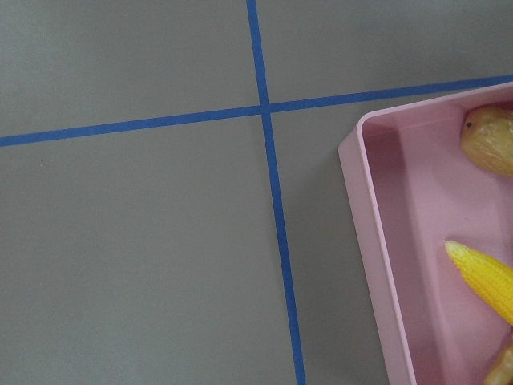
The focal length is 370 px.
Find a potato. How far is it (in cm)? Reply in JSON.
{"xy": [486, 132], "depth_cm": 37.2}
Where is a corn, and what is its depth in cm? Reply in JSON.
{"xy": [490, 278], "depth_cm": 37.8}
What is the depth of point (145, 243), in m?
0.406
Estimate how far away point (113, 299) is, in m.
0.405
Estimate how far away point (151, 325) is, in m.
0.406
